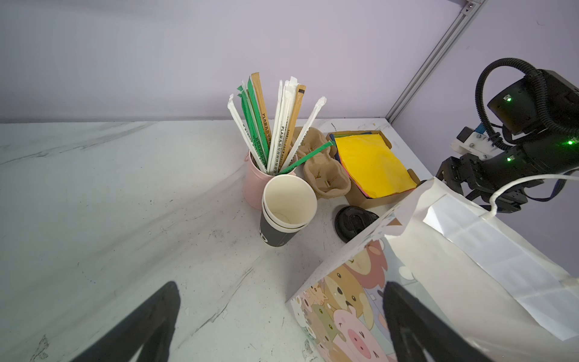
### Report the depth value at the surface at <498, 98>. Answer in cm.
about 30 cm

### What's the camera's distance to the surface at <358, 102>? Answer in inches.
about 29 in

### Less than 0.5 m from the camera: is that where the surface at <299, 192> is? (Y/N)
Y

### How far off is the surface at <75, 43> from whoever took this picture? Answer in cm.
about 38 cm

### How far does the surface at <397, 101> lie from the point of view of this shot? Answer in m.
about 0.82 m

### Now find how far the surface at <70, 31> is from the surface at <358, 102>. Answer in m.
about 0.76 m

